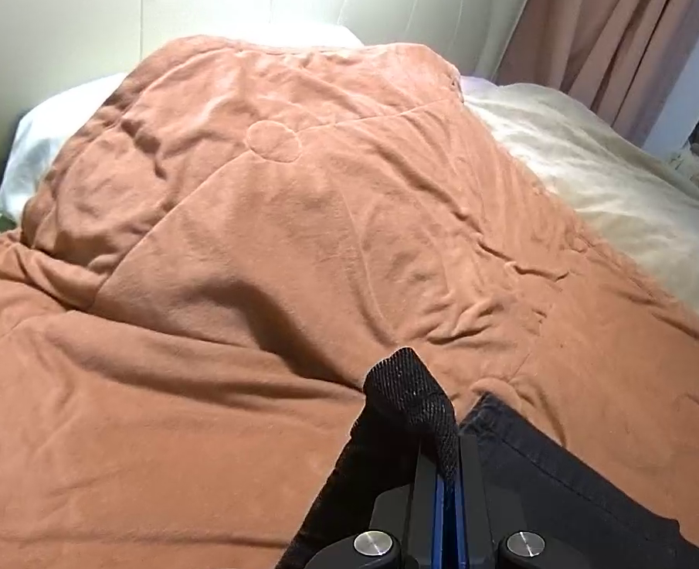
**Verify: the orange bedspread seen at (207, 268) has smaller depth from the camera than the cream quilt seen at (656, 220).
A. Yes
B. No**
A

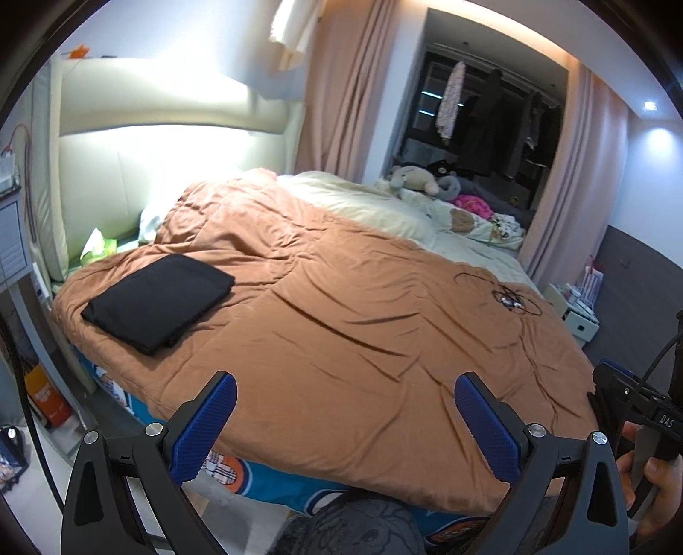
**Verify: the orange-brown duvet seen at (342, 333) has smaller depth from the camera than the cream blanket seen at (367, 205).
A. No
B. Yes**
B

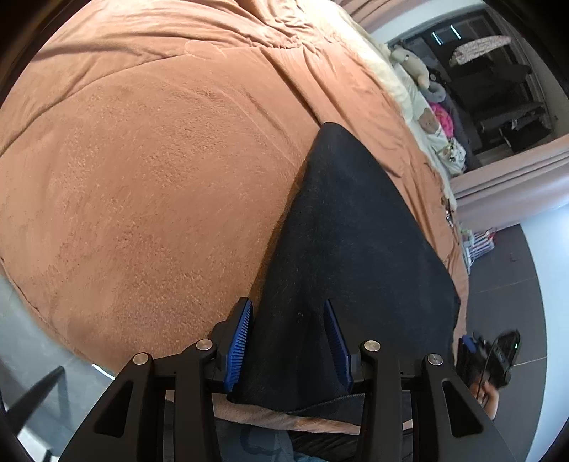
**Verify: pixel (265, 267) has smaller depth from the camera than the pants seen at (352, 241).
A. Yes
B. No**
A

